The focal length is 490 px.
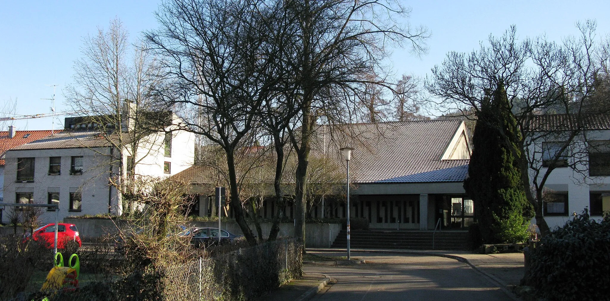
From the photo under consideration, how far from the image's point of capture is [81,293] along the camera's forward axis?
557cm

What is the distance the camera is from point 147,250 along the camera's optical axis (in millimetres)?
7355

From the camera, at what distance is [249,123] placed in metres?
11.1

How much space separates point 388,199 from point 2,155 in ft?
109

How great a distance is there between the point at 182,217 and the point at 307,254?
1555 centimetres

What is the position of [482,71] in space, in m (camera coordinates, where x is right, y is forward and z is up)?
(5.42, 15.01, 2.39)

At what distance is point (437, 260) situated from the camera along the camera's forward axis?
2217 cm

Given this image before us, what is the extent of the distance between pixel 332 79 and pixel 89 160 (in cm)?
3259

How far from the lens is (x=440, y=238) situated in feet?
95.0

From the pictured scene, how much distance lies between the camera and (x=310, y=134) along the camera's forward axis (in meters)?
15.1

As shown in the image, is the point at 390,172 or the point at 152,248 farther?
the point at 390,172

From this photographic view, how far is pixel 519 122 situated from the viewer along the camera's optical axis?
1493 cm

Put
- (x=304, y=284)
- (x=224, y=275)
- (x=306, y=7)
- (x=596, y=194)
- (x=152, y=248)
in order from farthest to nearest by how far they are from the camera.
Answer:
(x=596, y=194), (x=304, y=284), (x=306, y=7), (x=224, y=275), (x=152, y=248)

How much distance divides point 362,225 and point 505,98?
726 inches

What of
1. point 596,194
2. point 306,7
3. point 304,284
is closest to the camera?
point 306,7

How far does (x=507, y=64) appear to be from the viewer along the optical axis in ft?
48.4

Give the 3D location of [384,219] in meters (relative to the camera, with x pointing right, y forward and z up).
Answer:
(5.79, 35.72, -5.02)

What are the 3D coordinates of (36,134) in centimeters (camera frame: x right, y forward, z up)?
(-2704, 4966, 163)

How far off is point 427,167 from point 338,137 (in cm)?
2022

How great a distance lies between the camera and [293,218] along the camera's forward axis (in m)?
35.4

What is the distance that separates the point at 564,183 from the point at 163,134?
82.4ft

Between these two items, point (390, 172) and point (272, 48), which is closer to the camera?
point (272, 48)

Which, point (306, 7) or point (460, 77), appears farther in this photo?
point (460, 77)
